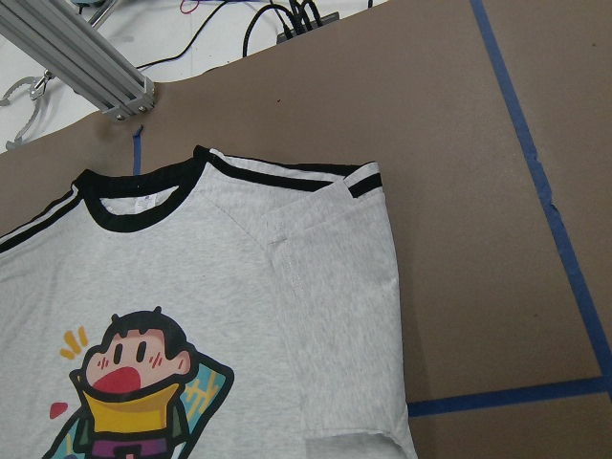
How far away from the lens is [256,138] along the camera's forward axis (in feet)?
1.55

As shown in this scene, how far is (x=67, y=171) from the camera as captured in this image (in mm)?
561

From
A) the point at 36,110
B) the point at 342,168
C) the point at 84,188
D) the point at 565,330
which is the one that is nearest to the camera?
the point at 565,330

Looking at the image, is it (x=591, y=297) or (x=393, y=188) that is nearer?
(x=591, y=297)

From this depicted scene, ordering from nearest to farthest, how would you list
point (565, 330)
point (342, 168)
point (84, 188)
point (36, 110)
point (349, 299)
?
point (565, 330) → point (349, 299) → point (342, 168) → point (84, 188) → point (36, 110)

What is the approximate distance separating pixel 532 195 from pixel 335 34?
272 mm

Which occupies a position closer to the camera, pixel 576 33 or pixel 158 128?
pixel 576 33

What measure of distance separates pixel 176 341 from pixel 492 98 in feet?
1.20

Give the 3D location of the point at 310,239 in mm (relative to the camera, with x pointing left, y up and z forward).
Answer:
(-3, -11, 407)

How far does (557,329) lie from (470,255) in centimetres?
8.0

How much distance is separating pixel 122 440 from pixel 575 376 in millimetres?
378

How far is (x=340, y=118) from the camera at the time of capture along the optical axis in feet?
1.46

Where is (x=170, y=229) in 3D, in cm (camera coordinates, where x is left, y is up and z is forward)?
(14.5, -0.2, 46.9)

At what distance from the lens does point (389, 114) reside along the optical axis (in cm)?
42.7

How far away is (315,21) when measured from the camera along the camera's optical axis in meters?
0.58

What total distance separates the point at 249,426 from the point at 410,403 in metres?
0.14

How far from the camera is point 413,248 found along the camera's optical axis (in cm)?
37.4

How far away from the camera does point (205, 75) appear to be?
53.4 cm

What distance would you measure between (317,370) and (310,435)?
49mm

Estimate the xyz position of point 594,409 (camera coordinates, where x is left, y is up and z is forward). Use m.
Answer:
(-0.191, -0.121, 0.292)

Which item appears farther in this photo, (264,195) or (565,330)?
(264,195)

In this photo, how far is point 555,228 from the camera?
0.34 metres

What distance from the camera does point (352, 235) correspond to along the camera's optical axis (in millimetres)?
389
